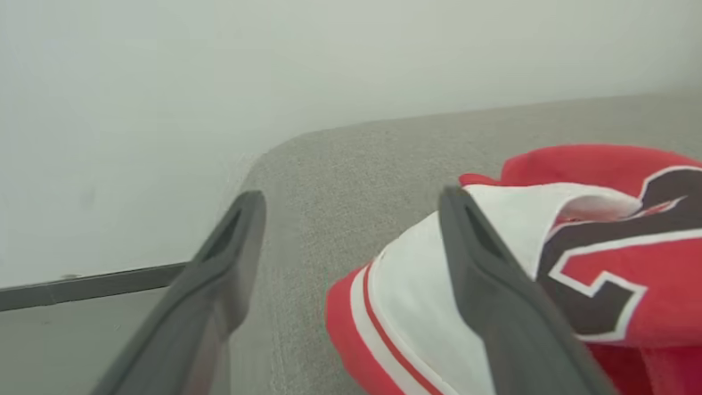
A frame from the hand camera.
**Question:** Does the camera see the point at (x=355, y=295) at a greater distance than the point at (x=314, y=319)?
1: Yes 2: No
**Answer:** 2

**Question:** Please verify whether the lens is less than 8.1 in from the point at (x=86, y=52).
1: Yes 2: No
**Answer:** 2

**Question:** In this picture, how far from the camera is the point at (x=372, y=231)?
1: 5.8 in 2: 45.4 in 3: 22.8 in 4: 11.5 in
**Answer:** 4

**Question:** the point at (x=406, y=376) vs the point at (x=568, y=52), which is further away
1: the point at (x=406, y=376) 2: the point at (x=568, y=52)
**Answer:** 2

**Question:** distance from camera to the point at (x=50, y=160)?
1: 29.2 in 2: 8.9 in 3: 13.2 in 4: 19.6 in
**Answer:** 4

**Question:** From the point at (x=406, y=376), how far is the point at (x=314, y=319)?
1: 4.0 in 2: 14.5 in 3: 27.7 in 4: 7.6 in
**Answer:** 1

